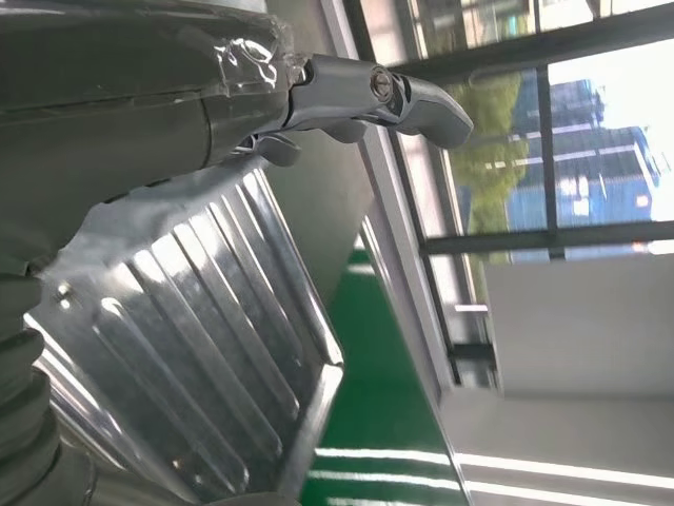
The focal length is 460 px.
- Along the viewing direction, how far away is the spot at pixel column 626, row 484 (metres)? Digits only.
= 2.611
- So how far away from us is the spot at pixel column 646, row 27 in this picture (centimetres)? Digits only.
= 206.8
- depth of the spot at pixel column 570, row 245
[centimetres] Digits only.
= 273.5
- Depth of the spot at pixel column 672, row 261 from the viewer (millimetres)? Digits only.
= 2463
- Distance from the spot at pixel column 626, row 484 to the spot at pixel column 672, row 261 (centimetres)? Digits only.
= 132.7
